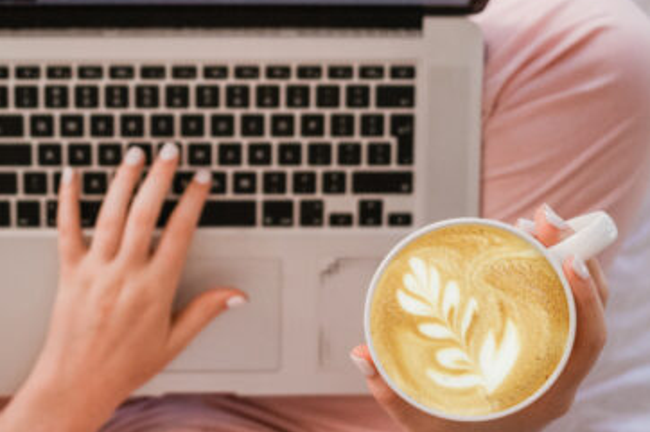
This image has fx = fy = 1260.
Q1. What's the depth of the laptop at (196, 63) in this frame? Round it. Use a full sentence.
A1. By my estimate, the laptop at (196, 63) is 76 cm from the camera.

Q2. What depth would a depth sensor at the camera report for the laptop keyboard? Round it. Use a full sentence.
A2. The laptop keyboard is at a depth of 76 cm.

Q3. hey which is further back, point (291, 214) or the coffee cup
Use a full sentence.
A3. From the camera's viewpoint, the farther of point (291, 214) and the coffee cup is point (291, 214).

Q4. Between the white ceramic mug and point (94, 33), what's closest to the camera? Use a full sentence.
A4. For the white ceramic mug versus point (94, 33), closer to the camera is the white ceramic mug.

